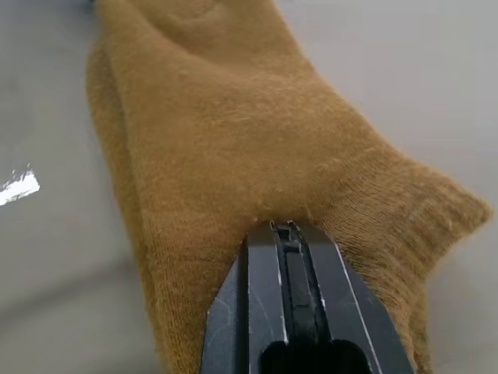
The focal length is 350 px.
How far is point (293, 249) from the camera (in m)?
0.077
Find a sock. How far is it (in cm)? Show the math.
Location: (225, 135)
Edge pixels: (118, 198), (474, 196)
Span in pixels = √((474 − 118)² + (198 − 196)²) = 356 px
Actual span ≈ 10.8 cm
Depth = focal length × actual span ÷ span in pixels = 350 × 10.8 ÷ 356 = 10.6 cm
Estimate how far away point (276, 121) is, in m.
0.113
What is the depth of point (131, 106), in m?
0.114
